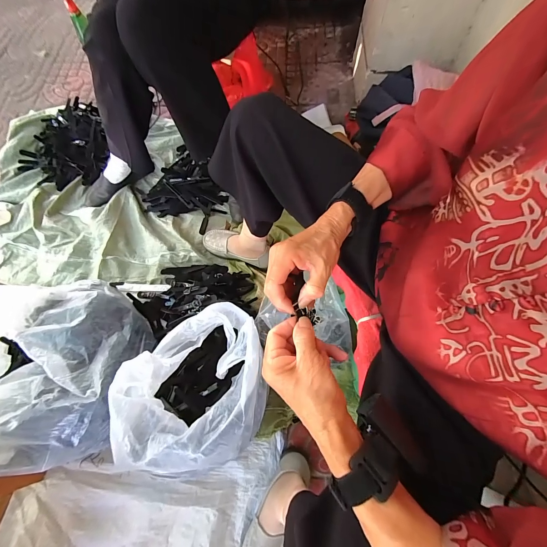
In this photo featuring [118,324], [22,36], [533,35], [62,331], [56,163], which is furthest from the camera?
[22,36]

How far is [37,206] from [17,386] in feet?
1.893

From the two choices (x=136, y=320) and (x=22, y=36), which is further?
(x=22, y=36)

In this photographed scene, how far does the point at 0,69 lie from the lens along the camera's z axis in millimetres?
1077

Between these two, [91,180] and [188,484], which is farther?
[91,180]

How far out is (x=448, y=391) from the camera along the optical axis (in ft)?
0.945

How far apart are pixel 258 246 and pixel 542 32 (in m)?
0.556

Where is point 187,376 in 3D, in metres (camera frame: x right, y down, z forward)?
(-0.191, 0.229, 0.609)

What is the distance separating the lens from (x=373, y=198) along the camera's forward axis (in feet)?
1.072

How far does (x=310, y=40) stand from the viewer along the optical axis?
3.761 feet

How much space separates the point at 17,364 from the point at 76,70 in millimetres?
1146

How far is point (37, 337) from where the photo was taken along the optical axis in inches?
21.86

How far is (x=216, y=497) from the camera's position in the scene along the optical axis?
559 millimetres

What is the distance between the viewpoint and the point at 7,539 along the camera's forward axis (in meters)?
0.545

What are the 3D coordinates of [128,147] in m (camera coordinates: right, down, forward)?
(-0.377, -0.328, 0.715)

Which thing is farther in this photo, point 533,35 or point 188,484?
point 188,484

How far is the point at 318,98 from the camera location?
100.5 cm

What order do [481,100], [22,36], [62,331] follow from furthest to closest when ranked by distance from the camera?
[22,36], [62,331], [481,100]

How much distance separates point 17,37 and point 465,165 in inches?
67.67

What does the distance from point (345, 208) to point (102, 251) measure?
0.735 meters

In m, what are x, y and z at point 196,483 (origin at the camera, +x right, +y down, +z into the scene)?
(-0.161, 0.438, 0.572)

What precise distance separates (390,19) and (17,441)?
1.257m

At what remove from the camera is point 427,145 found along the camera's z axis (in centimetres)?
31.1
